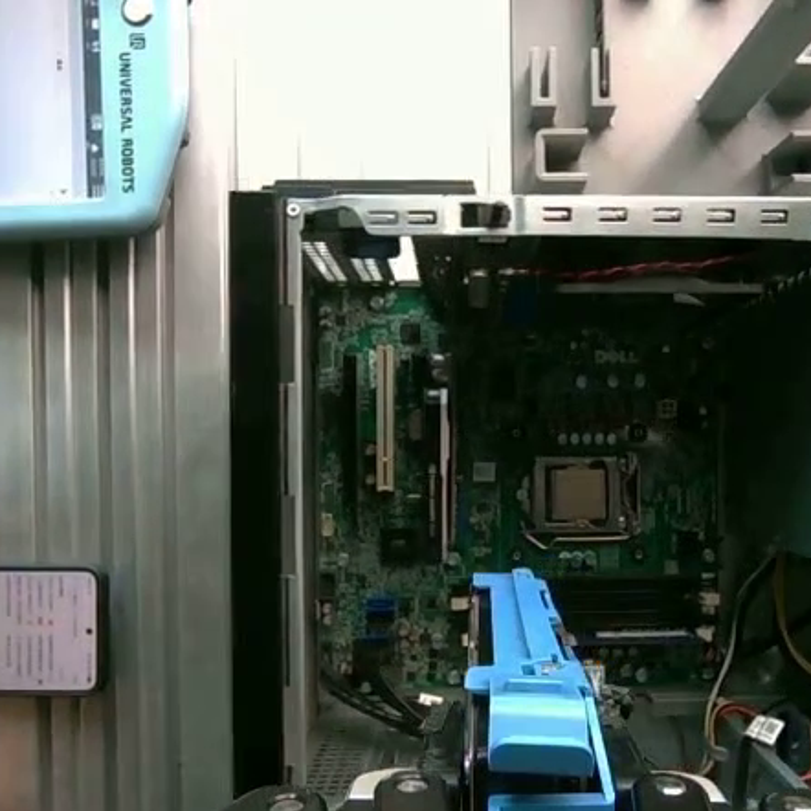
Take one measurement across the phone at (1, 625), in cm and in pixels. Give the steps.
Real size ≈ 7.6 cm
Opposite edges: (1, 569), (1, 694)
Apparent size = 694 − 569 = 125 px
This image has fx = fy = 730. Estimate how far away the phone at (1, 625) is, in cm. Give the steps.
Distance from the camera = focal length × real size / apparent size = 730 × 7.6 / 125 = 44.4 cm
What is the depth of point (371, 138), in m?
0.453
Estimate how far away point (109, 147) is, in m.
0.408
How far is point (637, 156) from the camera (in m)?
0.452
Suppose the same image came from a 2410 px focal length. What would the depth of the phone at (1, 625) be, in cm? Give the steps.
Distance from the camera = focal length × real size / apparent size = 2410 × 7.6 / 125 = 146.5 cm
